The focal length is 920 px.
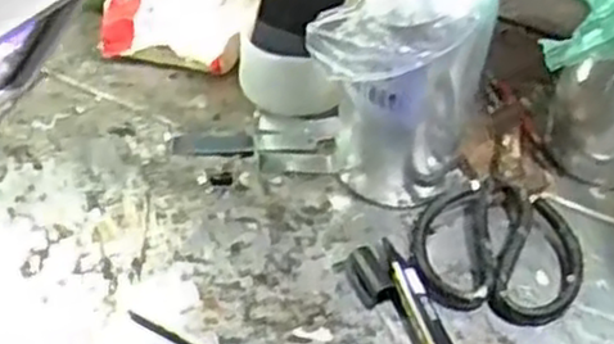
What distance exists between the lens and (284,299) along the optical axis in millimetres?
583

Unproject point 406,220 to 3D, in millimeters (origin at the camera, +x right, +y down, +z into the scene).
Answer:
(68, 33, 638)

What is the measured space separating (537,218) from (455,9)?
0.185 metres

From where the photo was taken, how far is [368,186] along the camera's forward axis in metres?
0.647

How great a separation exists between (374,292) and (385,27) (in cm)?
16.9

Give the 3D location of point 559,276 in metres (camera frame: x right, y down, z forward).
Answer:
(0.162, 0.067, 0.611)

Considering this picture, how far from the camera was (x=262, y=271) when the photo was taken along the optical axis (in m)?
0.596

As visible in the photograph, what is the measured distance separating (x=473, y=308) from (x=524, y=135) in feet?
0.556

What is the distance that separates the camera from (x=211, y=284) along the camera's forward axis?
586mm

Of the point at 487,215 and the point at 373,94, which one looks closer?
the point at 373,94

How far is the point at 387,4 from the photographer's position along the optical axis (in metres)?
0.523

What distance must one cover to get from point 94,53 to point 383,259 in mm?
315

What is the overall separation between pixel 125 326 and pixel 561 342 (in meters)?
0.267

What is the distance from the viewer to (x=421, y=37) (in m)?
0.521

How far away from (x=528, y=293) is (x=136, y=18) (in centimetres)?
36.5

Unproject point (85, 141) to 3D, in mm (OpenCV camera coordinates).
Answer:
(-168, -23, 686)

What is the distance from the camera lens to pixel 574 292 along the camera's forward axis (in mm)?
588

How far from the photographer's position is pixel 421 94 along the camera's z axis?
1.905 ft

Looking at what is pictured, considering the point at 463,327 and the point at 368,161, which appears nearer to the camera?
the point at 463,327

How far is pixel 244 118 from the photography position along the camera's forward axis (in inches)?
28.00

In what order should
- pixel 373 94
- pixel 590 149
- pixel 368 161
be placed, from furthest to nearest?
pixel 590 149
pixel 368 161
pixel 373 94

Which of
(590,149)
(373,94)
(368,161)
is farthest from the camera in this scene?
(590,149)

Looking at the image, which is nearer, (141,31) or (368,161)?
(368,161)
